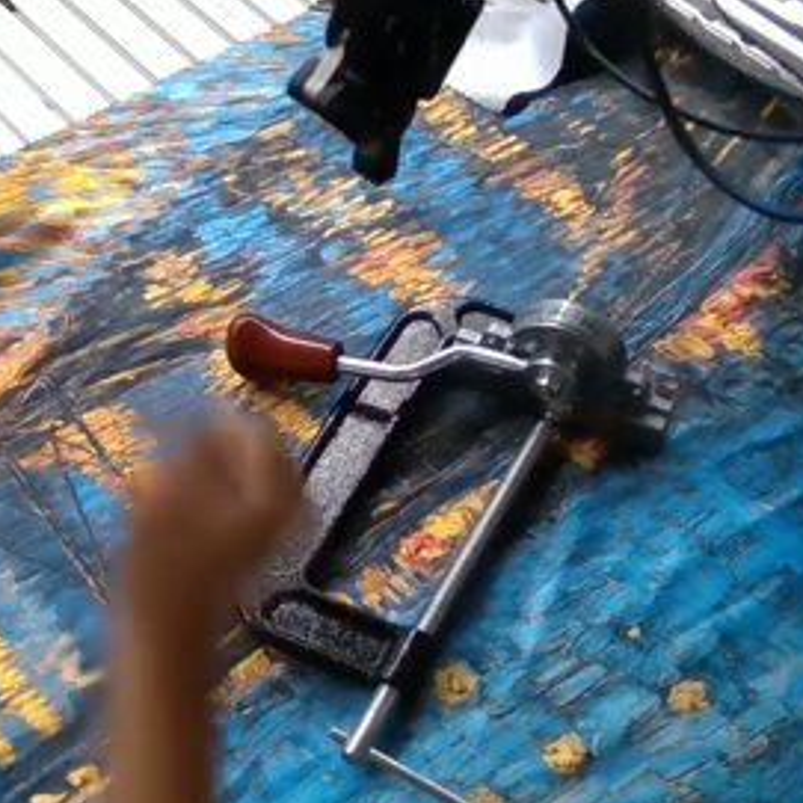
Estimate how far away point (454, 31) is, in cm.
71.8
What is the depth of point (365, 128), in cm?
71.3
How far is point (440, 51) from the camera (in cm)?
72.3
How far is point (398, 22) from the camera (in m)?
0.669
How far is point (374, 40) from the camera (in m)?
0.662
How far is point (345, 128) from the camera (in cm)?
68.7
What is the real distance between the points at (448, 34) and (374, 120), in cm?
6.4
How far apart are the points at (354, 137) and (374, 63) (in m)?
0.041
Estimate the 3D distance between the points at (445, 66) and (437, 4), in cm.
8.9
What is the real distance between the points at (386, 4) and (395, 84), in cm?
6.0
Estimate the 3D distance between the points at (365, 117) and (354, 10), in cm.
7.5
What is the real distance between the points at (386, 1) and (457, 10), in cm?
9.3
